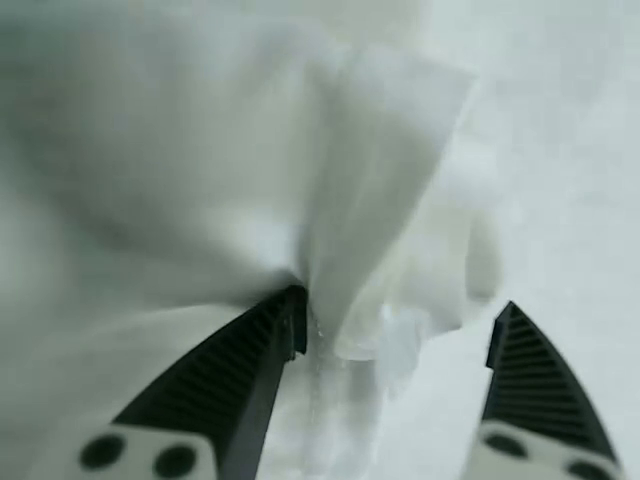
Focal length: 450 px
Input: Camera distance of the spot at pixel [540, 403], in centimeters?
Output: It's roughly 8.6 cm from the lens.
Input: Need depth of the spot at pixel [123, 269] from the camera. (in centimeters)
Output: 12.7 cm from the camera.
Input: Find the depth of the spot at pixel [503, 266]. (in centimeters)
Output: It's roughly 11.4 cm from the lens.
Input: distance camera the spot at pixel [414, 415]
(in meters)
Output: Looks like 0.161 m.
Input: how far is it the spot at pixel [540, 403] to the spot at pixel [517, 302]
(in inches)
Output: The distance is about 1.5 in.
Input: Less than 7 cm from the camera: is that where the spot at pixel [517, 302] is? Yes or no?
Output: no
